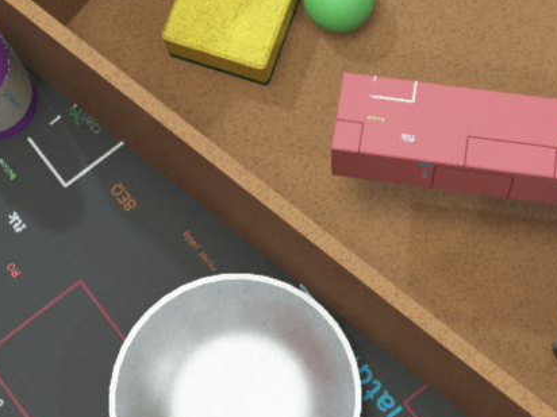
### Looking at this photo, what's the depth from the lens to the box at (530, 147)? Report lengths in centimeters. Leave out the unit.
70

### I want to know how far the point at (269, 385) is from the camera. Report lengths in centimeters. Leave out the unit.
79

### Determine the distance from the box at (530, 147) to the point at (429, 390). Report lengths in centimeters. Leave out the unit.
17

